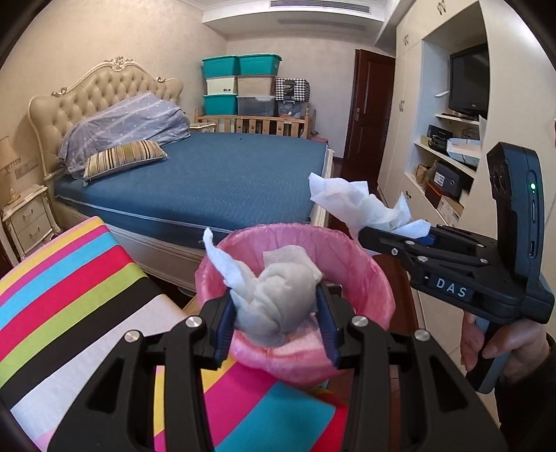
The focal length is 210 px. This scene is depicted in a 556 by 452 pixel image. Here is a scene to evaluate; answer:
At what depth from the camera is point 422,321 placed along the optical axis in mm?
892

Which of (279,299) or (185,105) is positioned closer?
(279,299)

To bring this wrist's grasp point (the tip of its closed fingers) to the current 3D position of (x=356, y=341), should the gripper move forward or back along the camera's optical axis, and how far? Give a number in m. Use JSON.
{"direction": "back", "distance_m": 0.064}

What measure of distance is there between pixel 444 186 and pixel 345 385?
1.122 metres

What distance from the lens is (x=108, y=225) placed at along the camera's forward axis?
823 millimetres

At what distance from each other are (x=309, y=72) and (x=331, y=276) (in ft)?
12.154

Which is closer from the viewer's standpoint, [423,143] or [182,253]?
[182,253]

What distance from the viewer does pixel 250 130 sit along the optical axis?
2.820 metres

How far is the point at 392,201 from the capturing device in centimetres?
183.2

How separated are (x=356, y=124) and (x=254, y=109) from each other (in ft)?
5.321

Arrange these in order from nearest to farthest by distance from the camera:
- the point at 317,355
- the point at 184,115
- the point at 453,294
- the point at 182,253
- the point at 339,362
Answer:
1. the point at 339,362
2. the point at 453,294
3. the point at 317,355
4. the point at 182,253
5. the point at 184,115

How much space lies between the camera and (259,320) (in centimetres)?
9.1

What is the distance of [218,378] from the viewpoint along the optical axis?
0.154 m

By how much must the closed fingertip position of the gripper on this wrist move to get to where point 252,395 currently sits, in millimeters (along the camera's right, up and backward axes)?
(-22, -112, -14)

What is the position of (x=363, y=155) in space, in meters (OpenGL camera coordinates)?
(1.419, 1.181, -3.193)

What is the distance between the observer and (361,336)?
65 mm

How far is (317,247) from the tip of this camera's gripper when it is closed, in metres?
0.217

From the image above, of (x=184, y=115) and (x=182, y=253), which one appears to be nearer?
(x=182, y=253)

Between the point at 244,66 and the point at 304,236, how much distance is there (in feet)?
10.192

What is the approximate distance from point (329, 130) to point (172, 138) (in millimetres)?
2637

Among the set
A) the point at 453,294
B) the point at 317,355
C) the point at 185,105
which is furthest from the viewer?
the point at 185,105

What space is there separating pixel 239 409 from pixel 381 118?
3648 mm

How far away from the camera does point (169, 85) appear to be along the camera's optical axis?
1.991 m

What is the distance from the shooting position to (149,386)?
4.8 cm

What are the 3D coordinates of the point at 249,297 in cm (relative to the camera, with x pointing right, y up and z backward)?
(-1.3, -3.3, -9.6)

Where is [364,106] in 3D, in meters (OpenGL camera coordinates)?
(1.358, 1.908, -2.777)

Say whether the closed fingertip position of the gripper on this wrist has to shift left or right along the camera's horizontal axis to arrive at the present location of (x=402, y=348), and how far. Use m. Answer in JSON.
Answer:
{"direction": "right", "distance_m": 0.046}
